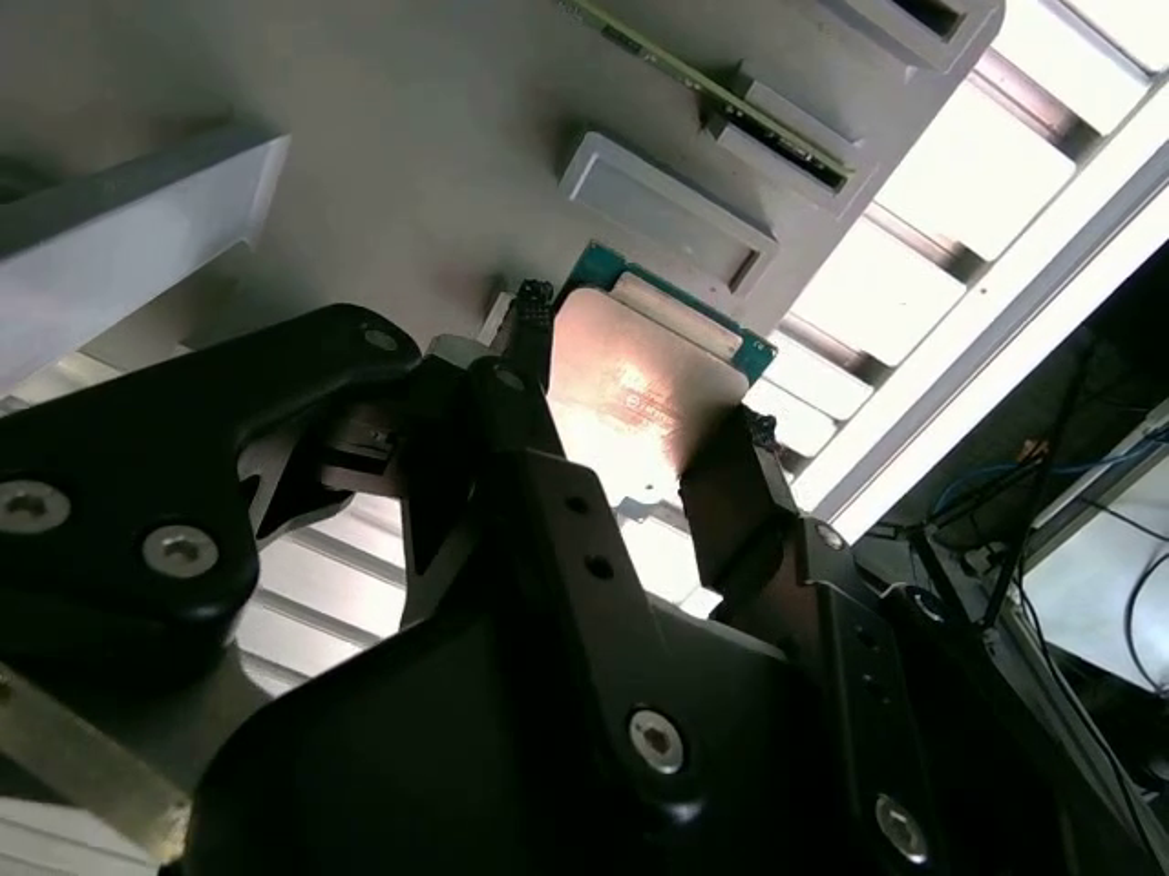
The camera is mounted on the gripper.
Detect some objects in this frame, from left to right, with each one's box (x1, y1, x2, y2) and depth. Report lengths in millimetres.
green RAM stick: [559, 0, 851, 190], 167 mm
green RAM stick: [561, 241, 776, 385], 136 mm

